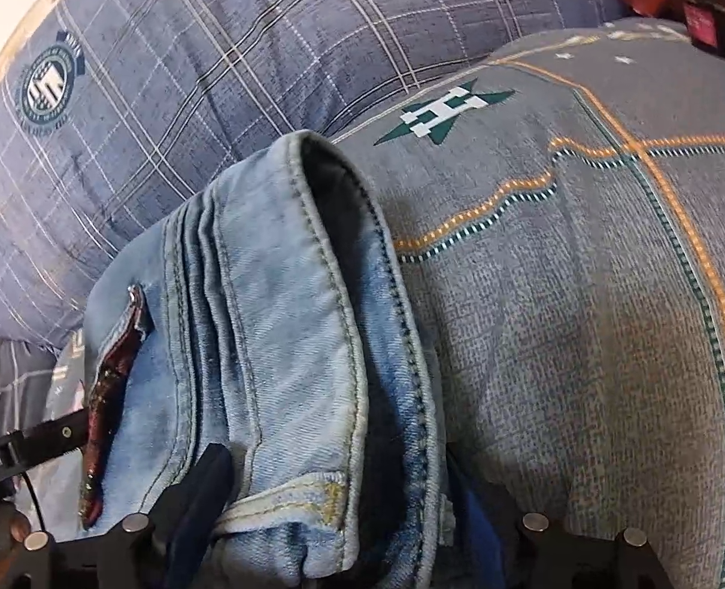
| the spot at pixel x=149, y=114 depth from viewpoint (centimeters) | 36.9 |
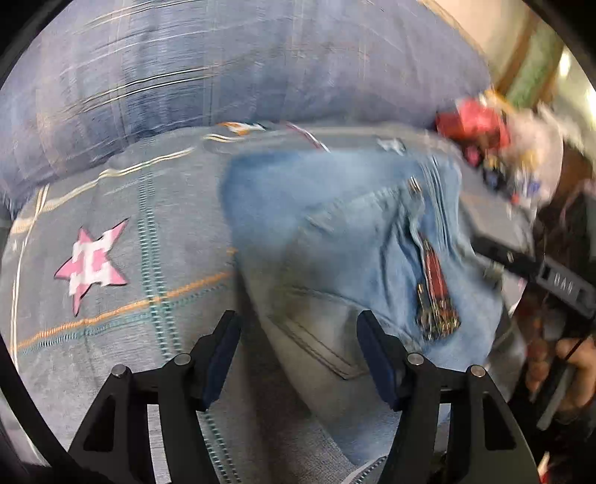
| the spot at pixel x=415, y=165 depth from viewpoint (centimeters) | 16.2 |
